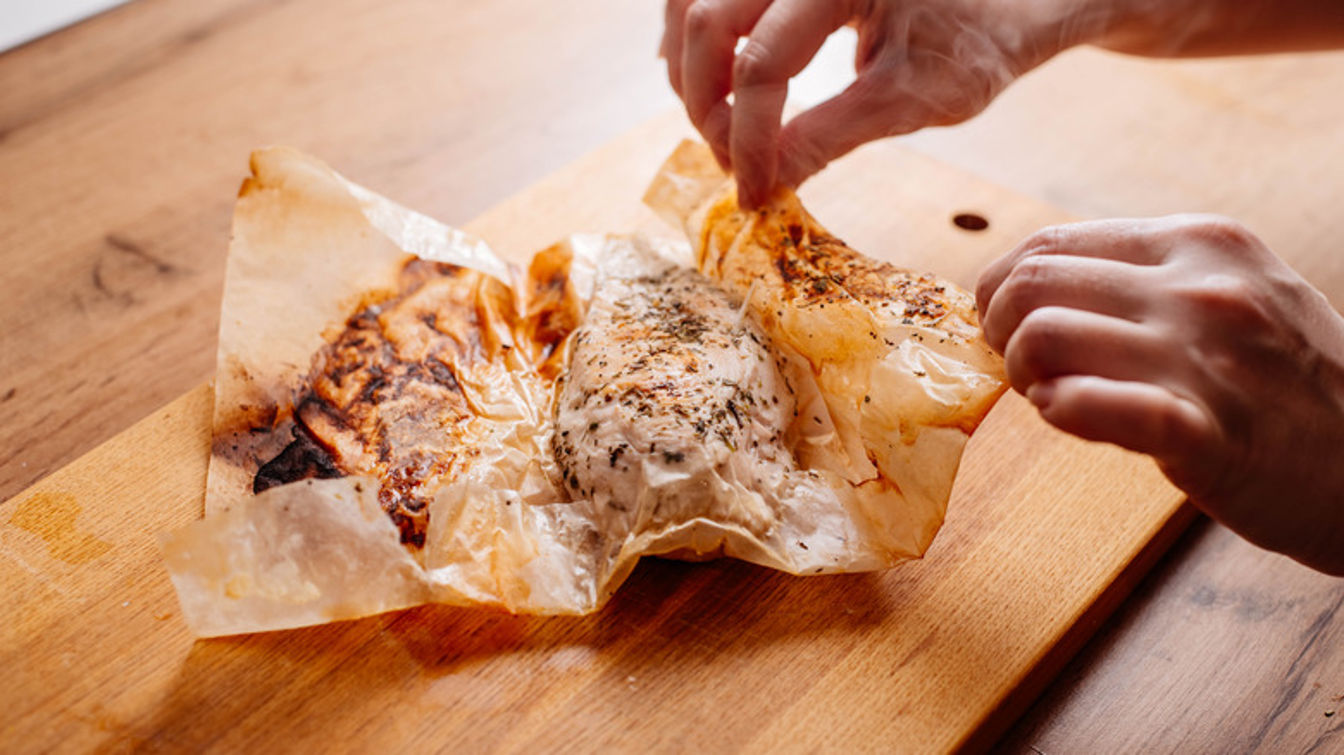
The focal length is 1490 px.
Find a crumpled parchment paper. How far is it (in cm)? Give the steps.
Position in the image: (512, 438)
Endpoints: (216, 411), (946, 486)
Apparent size = sqrt((946 - 216)**2 + (486 - 411)**2) = 734 px
Real size ~ 31.0 cm
Distance from the camera = focal length * real size / apparent size = 1490 * 31.0 / 734 = 62.9 cm
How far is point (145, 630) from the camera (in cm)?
59.5
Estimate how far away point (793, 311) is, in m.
0.685
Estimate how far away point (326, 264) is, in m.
0.723
